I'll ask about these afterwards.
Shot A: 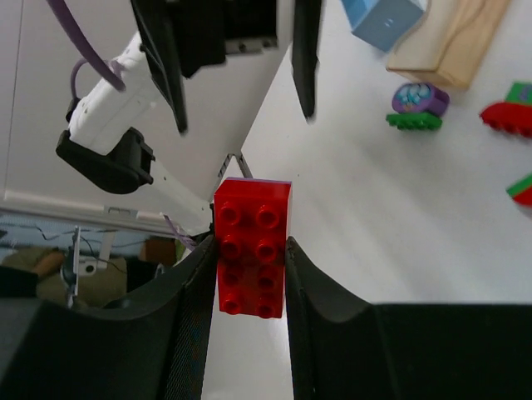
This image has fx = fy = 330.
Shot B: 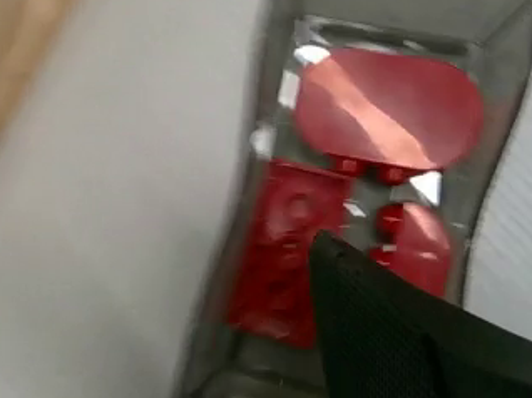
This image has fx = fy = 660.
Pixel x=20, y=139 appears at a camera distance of 27.9 centimetres.
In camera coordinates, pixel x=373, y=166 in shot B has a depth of 23.7 centimetres.
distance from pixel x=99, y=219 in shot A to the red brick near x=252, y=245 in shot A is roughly 95.1 centimetres
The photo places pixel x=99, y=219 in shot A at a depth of 95.8 centimetres.
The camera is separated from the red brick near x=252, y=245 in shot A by 14.2 centimetres.
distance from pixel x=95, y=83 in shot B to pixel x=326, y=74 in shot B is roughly 10.5 centimetres
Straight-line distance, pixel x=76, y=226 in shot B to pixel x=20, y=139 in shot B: 4.7 centimetres.
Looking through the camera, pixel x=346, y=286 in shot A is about 48.6 centimetres away.
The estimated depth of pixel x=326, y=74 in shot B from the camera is 23.0 centimetres.
